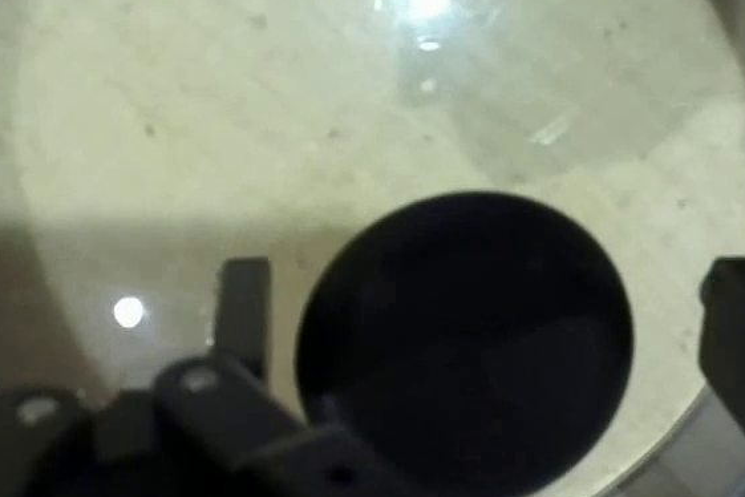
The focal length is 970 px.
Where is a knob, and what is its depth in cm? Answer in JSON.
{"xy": [470, 342], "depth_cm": 15.0}
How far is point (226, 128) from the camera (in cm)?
22.7
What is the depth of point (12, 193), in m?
0.23
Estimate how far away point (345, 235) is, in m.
0.24
